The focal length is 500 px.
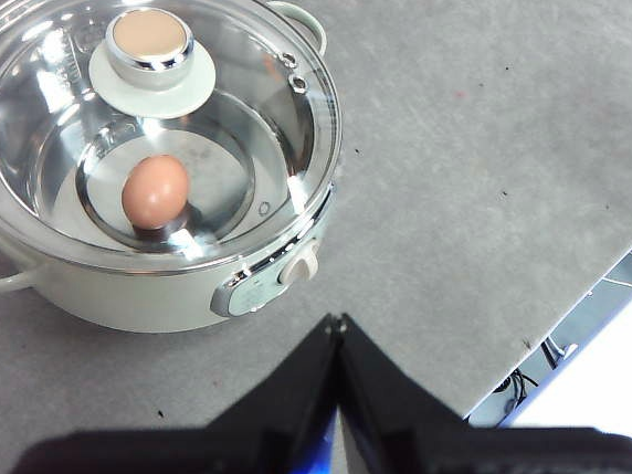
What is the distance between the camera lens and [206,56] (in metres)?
0.30

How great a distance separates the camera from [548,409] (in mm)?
476

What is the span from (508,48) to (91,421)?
600mm

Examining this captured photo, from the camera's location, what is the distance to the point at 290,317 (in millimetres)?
421

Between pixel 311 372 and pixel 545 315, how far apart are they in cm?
42.9

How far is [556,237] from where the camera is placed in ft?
1.66

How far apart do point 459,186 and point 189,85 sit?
0.31 metres

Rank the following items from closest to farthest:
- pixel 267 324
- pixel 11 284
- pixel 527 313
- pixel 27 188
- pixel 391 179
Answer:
pixel 11 284 → pixel 27 188 → pixel 267 324 → pixel 527 313 → pixel 391 179

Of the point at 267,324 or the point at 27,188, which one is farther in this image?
the point at 267,324

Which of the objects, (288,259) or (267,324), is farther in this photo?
(267,324)

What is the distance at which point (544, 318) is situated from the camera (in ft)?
1.52

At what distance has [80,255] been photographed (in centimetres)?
27.5

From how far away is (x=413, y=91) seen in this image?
0.56 metres

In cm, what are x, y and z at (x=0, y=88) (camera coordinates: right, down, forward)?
(-19.9, -9.4, 32.5)

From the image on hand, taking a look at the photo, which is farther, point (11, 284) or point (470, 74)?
point (470, 74)

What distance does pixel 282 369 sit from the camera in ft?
0.33

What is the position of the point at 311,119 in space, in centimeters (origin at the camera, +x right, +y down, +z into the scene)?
(-0.4, -8.4, 35.9)

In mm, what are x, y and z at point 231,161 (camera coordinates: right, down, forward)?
(-75, -67, 446)

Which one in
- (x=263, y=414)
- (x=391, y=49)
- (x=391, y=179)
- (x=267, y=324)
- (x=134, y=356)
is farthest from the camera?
(x=391, y=49)

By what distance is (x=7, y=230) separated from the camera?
0.904ft

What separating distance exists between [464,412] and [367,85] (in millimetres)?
346

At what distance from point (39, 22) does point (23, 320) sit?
0.21 metres

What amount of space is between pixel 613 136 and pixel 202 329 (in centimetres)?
51.8
